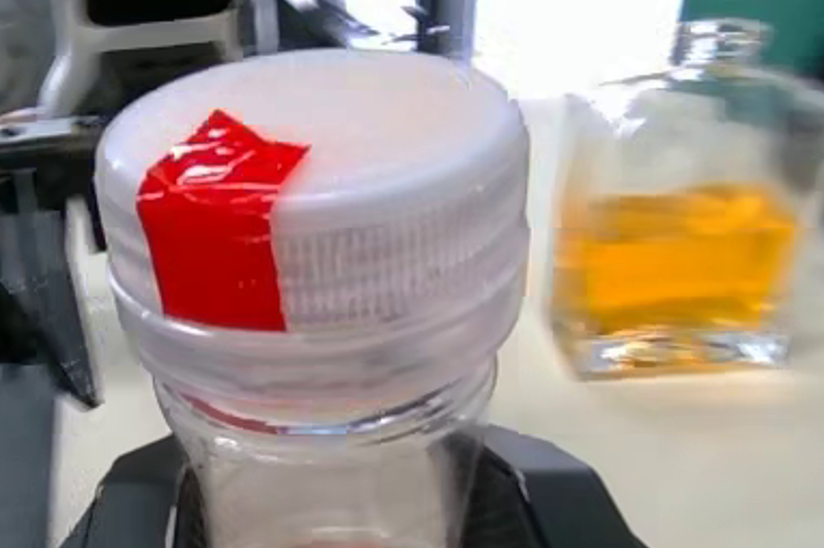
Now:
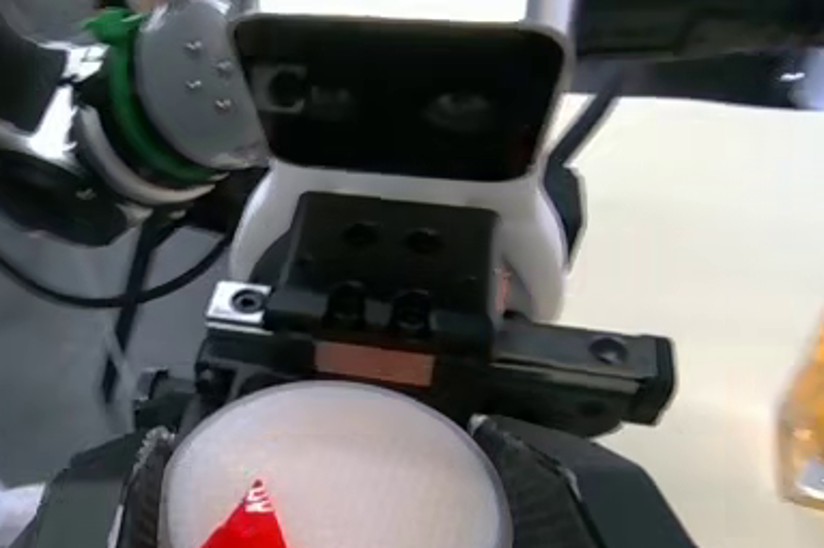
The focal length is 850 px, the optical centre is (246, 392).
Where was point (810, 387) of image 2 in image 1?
[564, 289]
